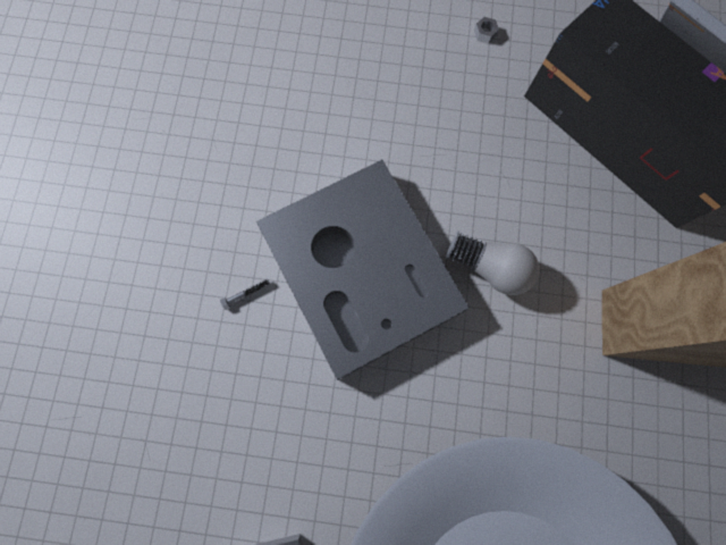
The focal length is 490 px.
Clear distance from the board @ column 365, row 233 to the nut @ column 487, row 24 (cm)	10.9
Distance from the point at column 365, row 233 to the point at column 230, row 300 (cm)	8.3
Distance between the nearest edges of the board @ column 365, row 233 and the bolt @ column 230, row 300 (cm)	0.9
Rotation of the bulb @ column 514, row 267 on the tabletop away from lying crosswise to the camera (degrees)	24
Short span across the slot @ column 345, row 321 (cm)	1.4
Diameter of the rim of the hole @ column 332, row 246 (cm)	2.4
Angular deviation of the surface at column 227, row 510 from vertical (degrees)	90
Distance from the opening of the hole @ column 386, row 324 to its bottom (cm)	0.7
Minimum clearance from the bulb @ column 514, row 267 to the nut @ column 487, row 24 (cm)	13.2
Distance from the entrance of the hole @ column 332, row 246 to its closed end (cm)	1.5
